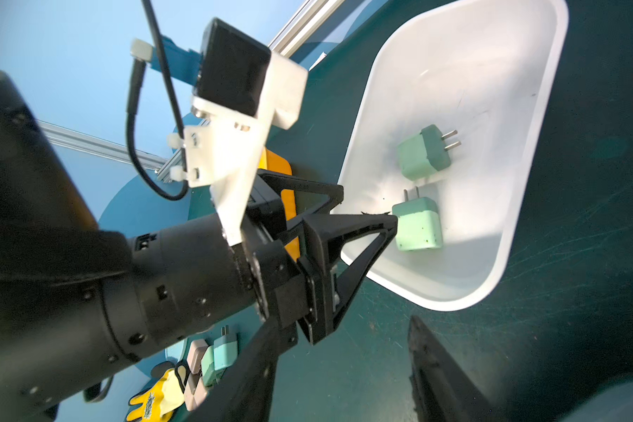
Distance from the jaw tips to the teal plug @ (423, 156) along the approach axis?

18.1 cm

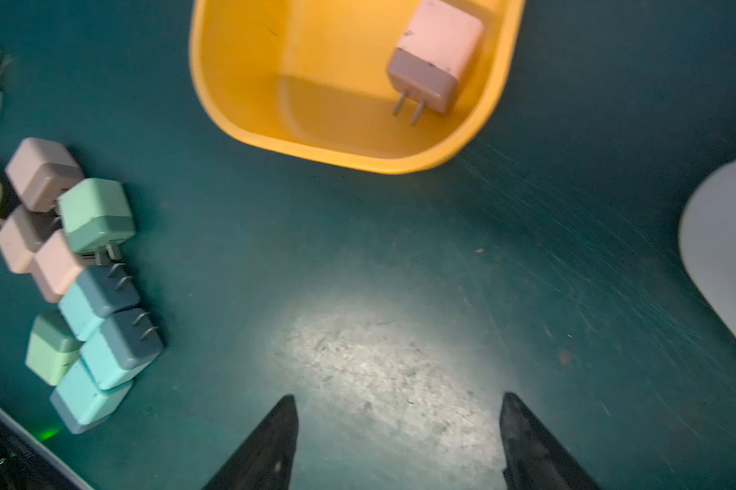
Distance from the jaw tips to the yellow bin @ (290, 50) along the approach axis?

19.2 cm

